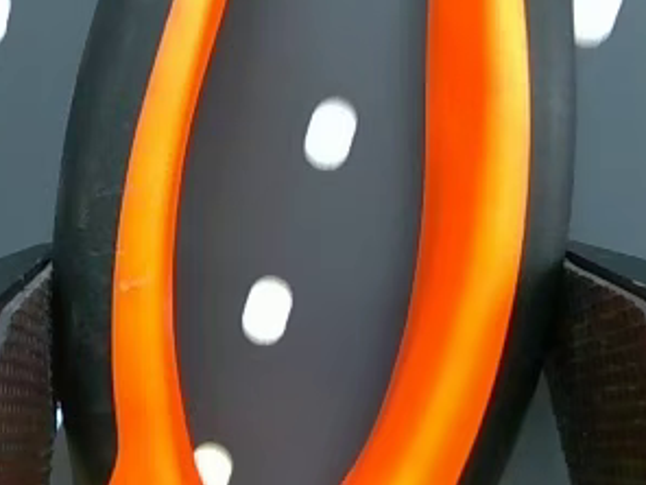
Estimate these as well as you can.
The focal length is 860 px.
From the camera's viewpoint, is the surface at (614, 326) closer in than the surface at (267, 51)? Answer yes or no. yes
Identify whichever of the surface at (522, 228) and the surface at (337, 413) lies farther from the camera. the surface at (337, 413)
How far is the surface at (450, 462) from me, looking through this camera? 8.6 centimetres
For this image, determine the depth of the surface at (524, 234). 8.8 centimetres
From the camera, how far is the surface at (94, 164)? 8.3 centimetres
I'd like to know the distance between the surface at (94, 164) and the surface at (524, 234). 4.3 centimetres
